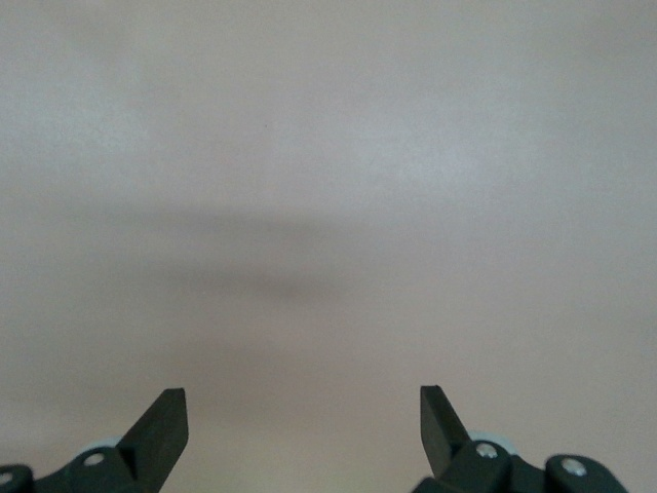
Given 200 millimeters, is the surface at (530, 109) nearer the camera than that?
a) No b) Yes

a) No

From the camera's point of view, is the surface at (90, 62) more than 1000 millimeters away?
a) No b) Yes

a) No

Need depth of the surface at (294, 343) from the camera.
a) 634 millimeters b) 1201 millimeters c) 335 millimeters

a) 634 millimeters

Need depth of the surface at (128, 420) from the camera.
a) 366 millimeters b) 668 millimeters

b) 668 millimeters

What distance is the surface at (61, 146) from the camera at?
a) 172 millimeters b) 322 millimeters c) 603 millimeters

c) 603 millimeters

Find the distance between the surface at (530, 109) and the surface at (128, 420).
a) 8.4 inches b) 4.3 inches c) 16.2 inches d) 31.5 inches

d) 31.5 inches

